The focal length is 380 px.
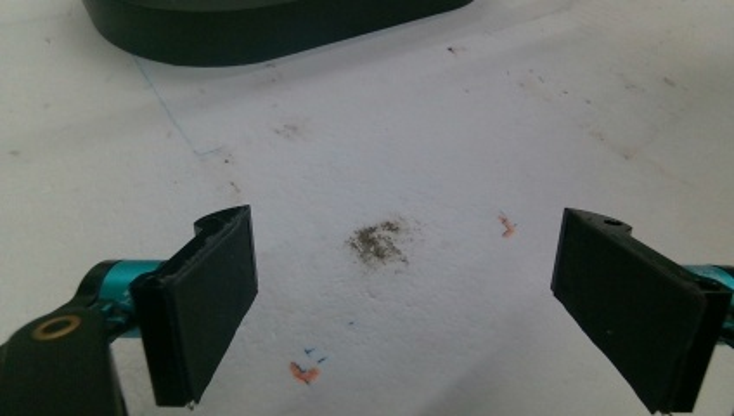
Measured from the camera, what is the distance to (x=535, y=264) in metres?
0.15

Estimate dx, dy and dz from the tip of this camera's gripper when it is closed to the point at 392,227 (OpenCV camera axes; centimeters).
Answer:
(0.0, 0.1, 3.9)

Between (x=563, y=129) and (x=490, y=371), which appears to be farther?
(x=563, y=129)

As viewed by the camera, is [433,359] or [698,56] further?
[698,56]

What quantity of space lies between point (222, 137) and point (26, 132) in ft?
0.27

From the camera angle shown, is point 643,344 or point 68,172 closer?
point 643,344

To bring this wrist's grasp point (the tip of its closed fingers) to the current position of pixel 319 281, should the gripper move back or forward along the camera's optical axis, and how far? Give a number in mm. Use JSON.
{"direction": "forward", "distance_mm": 22}

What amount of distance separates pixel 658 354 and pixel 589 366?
6.9cm

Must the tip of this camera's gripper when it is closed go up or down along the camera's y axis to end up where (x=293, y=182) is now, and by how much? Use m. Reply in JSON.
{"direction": "up", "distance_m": 0.018}

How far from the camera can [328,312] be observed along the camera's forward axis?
129 millimetres

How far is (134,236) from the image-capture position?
138mm

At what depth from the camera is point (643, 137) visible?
207mm

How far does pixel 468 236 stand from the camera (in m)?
0.15

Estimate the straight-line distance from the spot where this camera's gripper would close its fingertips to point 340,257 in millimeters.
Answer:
36

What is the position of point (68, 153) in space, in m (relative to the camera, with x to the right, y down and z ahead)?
(-0.127, -0.023, 0.159)

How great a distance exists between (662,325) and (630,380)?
0.60 inches

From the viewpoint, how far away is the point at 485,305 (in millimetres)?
136

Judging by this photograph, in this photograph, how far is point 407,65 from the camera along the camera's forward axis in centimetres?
22.6

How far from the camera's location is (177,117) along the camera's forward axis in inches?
7.06

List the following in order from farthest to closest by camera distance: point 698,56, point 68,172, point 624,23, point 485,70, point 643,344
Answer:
1. point 624,23
2. point 698,56
3. point 485,70
4. point 68,172
5. point 643,344

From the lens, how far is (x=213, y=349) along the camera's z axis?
0.242ft

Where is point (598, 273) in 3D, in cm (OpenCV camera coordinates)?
(5.2, 1.5, 8.4)

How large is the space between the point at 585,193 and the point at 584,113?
0.214ft

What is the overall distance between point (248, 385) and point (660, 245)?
0.17 m

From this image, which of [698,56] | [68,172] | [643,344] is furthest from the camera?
[698,56]

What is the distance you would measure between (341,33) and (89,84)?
0.14 m

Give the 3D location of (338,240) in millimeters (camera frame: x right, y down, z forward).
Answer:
(-11, 12, 147)
